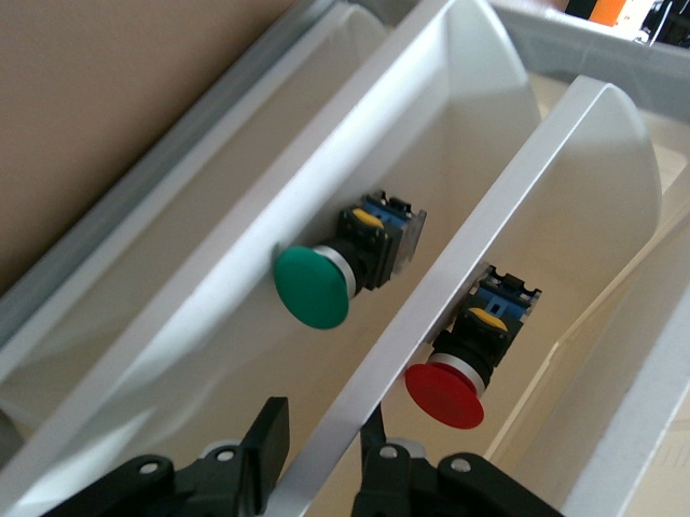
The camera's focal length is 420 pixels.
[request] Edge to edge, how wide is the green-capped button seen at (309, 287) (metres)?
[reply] The green-capped button seen at (309, 287) measures 0.039 meters across.
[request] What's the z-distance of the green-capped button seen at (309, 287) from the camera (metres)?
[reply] The camera is separated from the green-capped button seen at (309, 287) by 0.173 meters.
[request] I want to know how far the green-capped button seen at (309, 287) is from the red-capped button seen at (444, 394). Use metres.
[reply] The estimated distance from the red-capped button seen at (444, 394) to the green-capped button seen at (309, 287) is 0.072 meters.
